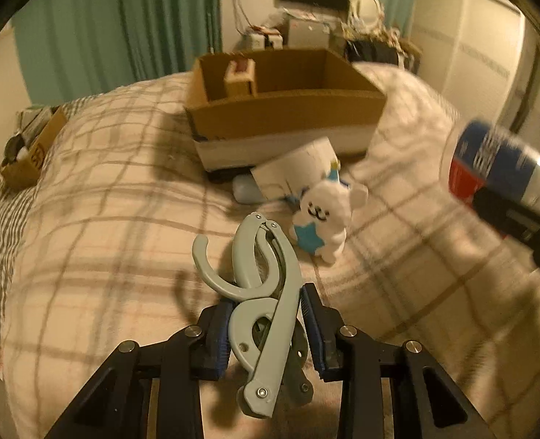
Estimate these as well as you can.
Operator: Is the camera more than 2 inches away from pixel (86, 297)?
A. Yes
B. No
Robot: A
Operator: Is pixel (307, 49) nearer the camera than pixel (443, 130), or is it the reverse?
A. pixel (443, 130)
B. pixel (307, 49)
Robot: A
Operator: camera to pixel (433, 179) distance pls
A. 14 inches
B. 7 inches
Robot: B
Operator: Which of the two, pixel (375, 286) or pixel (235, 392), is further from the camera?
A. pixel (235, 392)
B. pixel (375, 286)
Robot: B
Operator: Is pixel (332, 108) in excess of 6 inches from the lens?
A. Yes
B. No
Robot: A
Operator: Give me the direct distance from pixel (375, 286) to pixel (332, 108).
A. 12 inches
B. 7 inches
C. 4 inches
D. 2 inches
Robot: B
